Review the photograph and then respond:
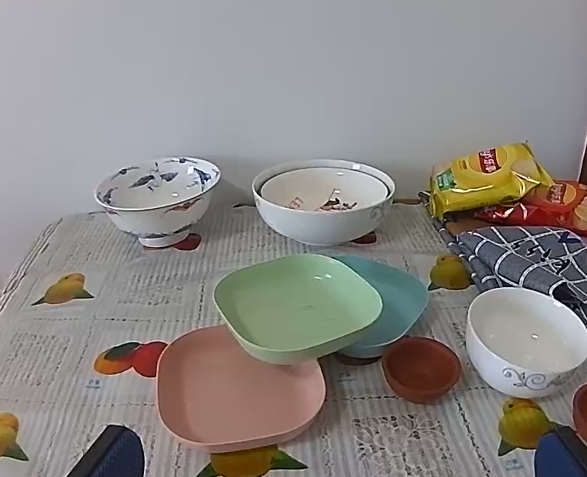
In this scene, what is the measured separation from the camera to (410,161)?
773 mm

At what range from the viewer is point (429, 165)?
2.549ft

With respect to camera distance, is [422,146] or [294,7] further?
[422,146]

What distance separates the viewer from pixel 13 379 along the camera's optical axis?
419 mm

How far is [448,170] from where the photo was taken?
686 millimetres

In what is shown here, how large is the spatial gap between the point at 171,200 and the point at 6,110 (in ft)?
1.139

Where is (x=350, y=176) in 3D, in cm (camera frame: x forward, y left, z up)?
(72.0, -8.6, 9.7)

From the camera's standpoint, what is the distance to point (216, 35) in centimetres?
66.3

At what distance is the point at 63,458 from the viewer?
33.9 cm

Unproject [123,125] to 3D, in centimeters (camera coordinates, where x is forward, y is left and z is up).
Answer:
(71.1, 27.4, 18.7)

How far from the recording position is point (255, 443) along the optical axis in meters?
0.336

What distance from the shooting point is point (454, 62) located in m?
0.699

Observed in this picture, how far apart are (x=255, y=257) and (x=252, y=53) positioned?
315 millimetres

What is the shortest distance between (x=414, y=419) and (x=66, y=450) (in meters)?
0.310

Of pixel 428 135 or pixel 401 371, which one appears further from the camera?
pixel 428 135

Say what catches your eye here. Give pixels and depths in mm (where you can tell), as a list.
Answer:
- pink square plate (238, 396): 398 mm
- large white bowl (322, 202)
- folded checked cloth (569, 267)
- teal plate (386, 293)
- blue-patterned bowl (158, 194)
- green square plate (299, 305): 471 mm

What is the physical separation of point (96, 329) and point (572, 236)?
2.004 ft

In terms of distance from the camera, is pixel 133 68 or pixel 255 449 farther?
pixel 133 68
